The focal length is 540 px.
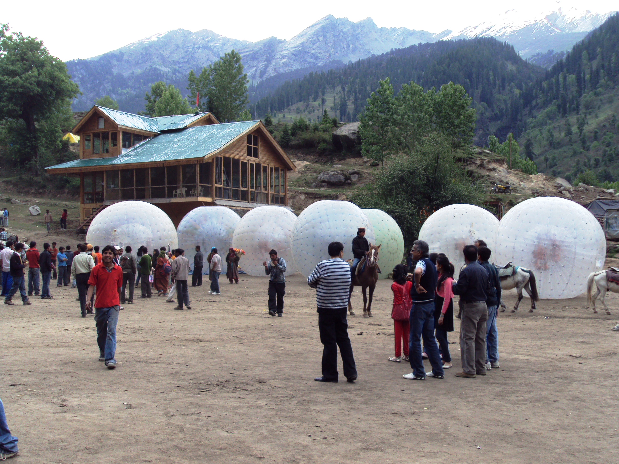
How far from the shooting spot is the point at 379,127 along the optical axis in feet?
165

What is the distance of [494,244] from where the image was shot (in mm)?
15484

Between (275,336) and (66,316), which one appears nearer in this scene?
(275,336)

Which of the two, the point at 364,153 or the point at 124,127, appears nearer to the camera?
the point at 124,127

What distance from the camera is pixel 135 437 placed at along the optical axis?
15.6ft

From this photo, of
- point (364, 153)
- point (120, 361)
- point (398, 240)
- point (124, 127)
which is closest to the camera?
point (120, 361)

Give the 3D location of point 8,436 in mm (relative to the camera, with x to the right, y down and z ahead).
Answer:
(-2389, 1628, 4254)

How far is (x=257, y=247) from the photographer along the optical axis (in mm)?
20547

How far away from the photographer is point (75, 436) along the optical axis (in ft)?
15.6

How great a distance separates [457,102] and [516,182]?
909 centimetres

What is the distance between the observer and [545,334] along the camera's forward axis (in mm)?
10625

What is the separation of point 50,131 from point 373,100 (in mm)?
29927

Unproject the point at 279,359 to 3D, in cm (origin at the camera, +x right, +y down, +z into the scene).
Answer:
(-45, 195, 817)

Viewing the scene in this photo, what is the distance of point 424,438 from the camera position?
494cm

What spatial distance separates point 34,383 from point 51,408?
1.19 m

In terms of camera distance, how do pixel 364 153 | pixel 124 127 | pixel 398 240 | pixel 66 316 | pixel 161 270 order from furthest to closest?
pixel 364 153, pixel 124 127, pixel 398 240, pixel 161 270, pixel 66 316

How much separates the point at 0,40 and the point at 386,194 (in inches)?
1540

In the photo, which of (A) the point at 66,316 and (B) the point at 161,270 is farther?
(B) the point at 161,270

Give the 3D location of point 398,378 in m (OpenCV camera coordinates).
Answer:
(1.19, 1.97, 7.18)

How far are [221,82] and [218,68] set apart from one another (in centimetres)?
184

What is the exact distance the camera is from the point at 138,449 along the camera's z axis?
4496mm

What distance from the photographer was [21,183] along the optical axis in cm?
4591

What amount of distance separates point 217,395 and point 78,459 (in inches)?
81.6
